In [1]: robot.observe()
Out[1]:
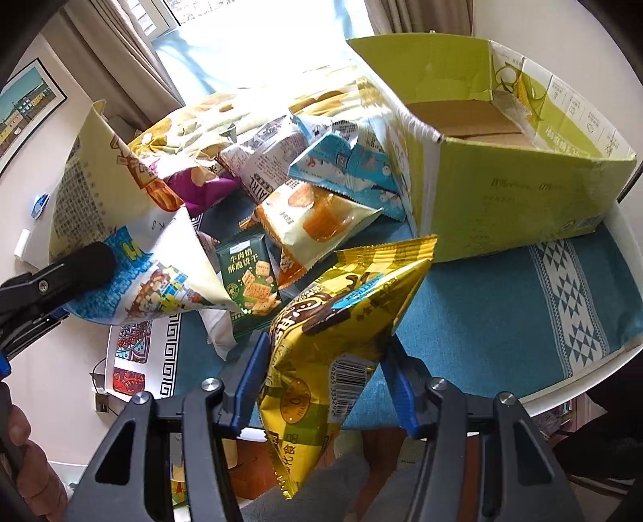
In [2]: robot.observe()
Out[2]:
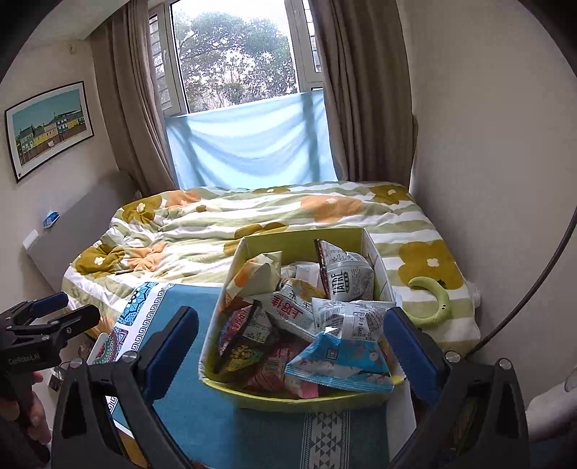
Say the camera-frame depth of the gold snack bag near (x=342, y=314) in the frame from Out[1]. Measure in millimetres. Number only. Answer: 88
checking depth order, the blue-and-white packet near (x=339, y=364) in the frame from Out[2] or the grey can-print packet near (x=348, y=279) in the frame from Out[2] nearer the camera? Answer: blue-and-white packet
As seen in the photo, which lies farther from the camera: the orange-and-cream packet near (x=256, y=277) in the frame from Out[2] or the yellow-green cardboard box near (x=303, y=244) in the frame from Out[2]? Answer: yellow-green cardboard box
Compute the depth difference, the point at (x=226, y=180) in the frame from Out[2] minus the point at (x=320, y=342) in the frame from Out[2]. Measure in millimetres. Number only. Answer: 1338
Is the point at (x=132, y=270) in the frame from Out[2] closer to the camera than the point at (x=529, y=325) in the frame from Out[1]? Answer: no
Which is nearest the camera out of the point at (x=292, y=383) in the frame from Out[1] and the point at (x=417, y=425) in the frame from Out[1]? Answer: point at (x=417, y=425) in the frame from Out[1]
